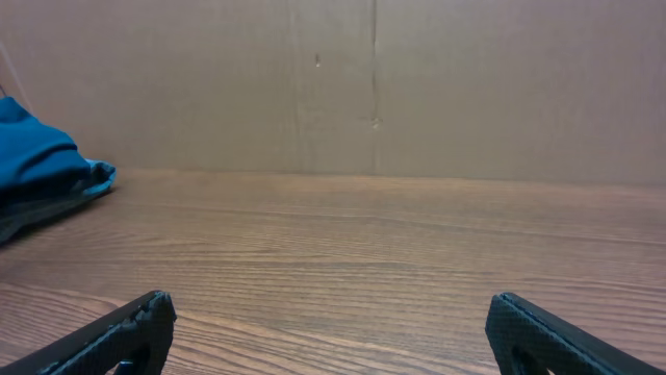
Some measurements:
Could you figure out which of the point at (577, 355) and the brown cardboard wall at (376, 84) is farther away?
The brown cardboard wall at (376, 84).
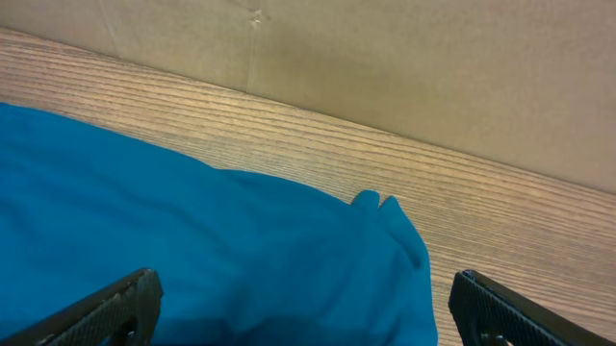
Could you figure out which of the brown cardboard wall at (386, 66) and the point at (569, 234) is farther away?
The point at (569, 234).
